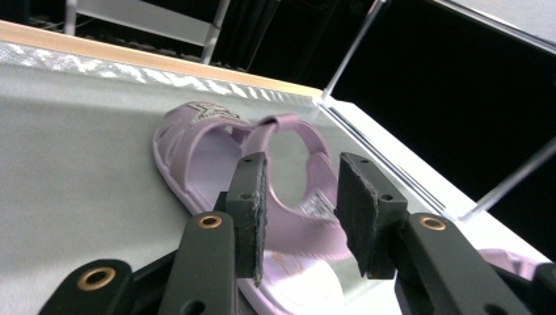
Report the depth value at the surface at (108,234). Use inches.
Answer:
Somewhere near 5.4 in.
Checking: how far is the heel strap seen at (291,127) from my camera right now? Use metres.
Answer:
Around 0.156 m.
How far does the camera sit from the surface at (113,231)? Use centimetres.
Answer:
14.1 cm.
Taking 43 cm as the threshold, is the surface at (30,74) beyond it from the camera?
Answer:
Nope.
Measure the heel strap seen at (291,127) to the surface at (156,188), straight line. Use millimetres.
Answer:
That's roughly 91 mm.
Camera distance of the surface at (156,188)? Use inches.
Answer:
It's roughly 6.9 in from the lens.
